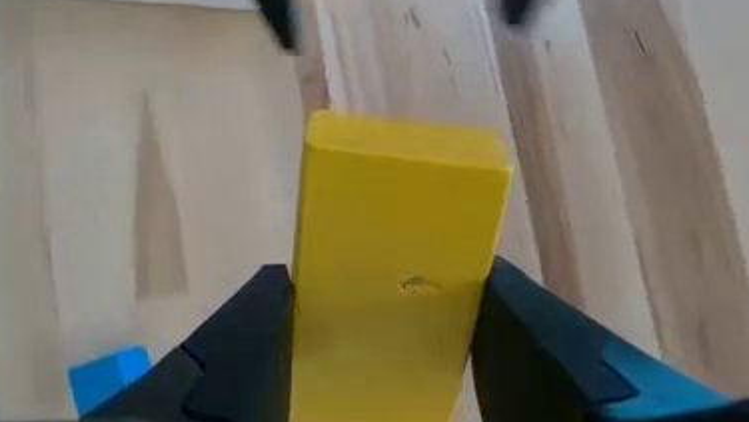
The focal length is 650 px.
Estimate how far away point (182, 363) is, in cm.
7.0
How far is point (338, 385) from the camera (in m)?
0.10
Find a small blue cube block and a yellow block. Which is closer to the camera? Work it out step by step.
Small blue cube block: pixel (98, 377), depth: about 32.7 cm
Yellow block: pixel (406, 183), depth: about 8.9 cm
Compare the depths: 8.9 < 32.7
Answer: yellow block
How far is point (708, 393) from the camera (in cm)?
6.2
